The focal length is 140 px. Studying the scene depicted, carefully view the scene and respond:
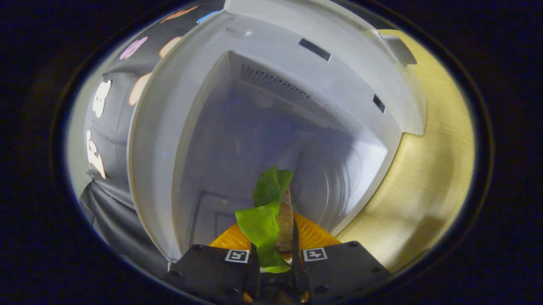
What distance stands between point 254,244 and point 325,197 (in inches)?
4.59

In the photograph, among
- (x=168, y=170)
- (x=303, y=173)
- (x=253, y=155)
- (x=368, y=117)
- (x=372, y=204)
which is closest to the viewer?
(x=168, y=170)

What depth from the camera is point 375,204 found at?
131 millimetres

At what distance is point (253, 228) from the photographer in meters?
0.09

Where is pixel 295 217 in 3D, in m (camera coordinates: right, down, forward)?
(0.023, 0.069, 0.118)

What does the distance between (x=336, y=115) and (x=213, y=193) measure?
31.8 cm

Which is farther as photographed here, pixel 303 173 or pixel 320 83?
pixel 303 173

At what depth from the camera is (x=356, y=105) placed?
77 millimetres

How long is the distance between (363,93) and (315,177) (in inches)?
5.68

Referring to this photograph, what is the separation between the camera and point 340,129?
142 millimetres

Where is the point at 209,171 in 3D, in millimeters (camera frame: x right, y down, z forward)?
(-145, 41, 287)

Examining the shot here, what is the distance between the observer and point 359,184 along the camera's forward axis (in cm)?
12.9

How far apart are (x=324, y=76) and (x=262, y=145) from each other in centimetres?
25.1

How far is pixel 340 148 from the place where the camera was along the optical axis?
0.17 m

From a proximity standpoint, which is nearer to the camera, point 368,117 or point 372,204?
point 368,117

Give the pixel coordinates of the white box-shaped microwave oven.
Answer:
(271, 106)

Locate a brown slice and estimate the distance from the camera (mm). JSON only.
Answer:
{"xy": [286, 225], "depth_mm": 101}

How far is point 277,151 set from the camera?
315mm

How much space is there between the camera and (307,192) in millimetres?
188
